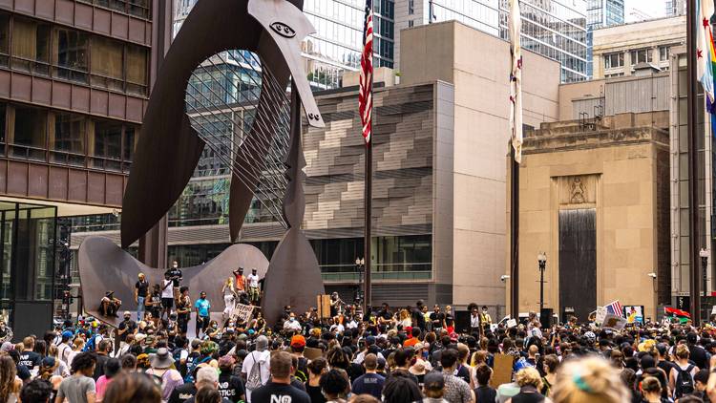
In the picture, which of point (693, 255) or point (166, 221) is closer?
point (693, 255)

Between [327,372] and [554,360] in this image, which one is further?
[554,360]

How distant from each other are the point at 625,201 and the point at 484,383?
2447 inches

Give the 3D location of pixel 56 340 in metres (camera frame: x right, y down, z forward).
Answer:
(-5.88, 2.71, 21.66)

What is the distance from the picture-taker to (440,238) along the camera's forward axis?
260 ft

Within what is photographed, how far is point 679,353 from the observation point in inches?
536

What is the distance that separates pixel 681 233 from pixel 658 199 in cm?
276

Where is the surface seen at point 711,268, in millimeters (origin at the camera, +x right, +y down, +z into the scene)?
(21693, 4128, 68000)

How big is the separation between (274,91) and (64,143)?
31.4 ft

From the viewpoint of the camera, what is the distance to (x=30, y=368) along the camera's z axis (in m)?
15.3

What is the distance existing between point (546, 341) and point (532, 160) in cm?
5150

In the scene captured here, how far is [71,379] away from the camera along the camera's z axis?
10719 millimetres

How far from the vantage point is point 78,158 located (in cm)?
4425

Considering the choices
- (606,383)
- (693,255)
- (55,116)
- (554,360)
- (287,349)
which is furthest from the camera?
(55,116)

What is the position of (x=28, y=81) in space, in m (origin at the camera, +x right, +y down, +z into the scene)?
(-12.61, -4.58, 42.38)

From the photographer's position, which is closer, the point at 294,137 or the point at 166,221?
the point at 294,137

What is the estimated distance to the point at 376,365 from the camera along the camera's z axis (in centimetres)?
1141

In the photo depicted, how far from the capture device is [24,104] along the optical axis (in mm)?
42250

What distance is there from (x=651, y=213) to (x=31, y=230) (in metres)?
40.8

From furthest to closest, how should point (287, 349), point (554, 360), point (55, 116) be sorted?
point (55, 116) > point (287, 349) > point (554, 360)

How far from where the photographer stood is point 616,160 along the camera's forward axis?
71.4 m

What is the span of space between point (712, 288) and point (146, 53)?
126 feet

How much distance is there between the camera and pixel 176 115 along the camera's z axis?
38750 mm
